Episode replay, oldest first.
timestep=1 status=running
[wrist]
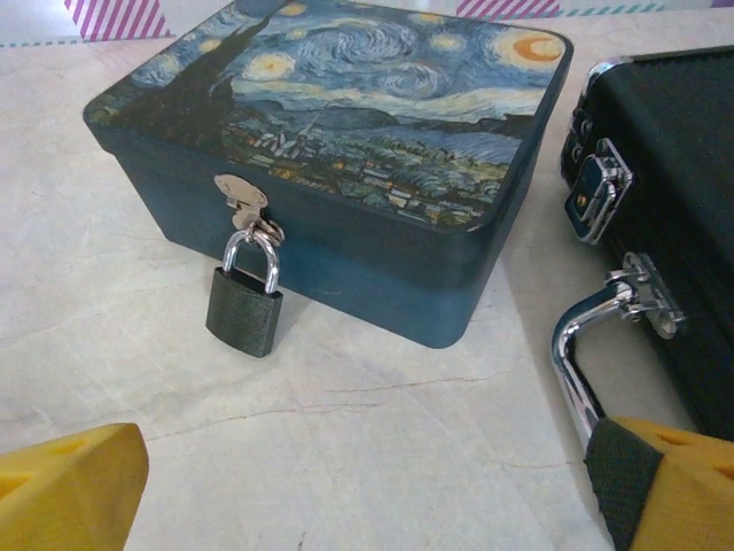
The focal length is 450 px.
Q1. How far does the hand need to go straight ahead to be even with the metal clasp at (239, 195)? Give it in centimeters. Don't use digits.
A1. Nine centimetres.

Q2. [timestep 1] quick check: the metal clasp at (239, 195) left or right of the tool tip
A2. Left.

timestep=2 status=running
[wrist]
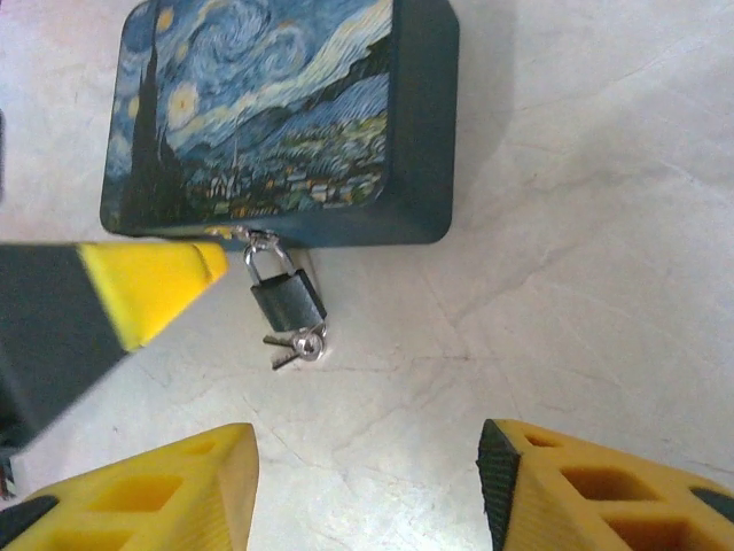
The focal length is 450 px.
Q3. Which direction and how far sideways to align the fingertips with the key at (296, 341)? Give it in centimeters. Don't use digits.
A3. Four centimetres to the left.

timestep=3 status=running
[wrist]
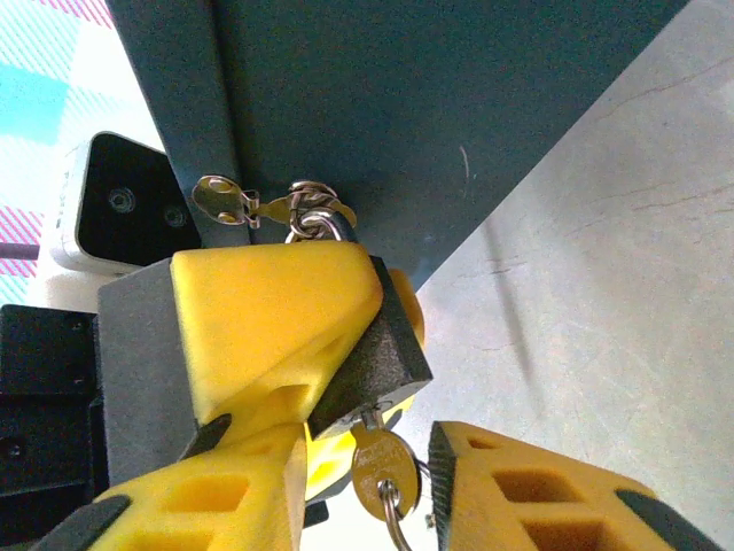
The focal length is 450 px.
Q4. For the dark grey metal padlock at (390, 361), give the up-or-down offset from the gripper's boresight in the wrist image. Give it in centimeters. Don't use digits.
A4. Two centimetres up.

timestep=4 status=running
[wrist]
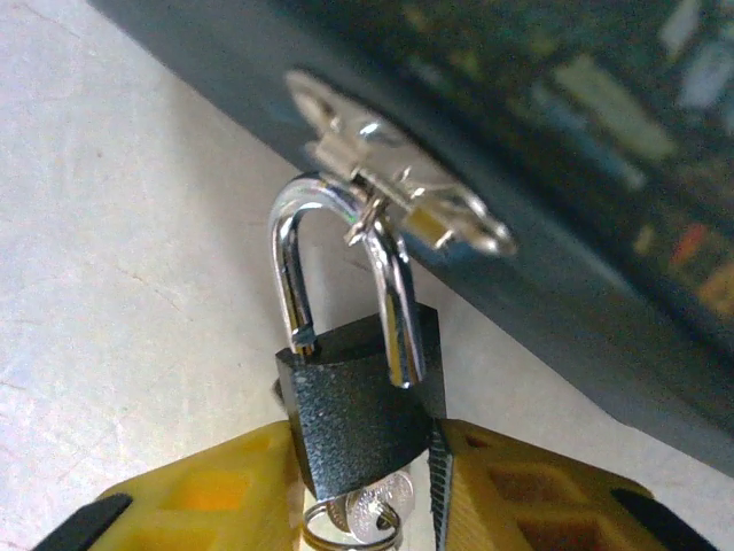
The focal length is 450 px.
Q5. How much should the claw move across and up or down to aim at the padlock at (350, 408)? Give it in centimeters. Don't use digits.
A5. Zero centimetres to the left, two centimetres up.

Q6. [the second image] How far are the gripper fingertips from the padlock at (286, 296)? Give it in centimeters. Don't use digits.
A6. Fourteen centimetres.

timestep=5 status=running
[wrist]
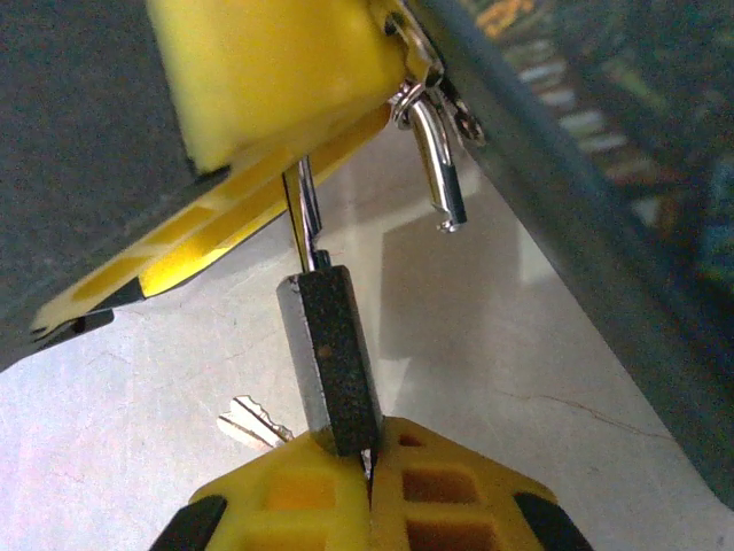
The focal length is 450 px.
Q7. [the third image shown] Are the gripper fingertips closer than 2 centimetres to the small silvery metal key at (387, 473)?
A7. Yes.

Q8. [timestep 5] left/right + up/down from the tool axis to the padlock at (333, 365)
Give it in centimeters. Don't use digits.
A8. One centimetre to the left, three centimetres up.

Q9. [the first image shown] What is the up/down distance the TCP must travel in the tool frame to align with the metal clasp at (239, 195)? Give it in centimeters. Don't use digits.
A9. Three centimetres up.

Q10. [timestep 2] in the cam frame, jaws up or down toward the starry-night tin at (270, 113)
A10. Up.

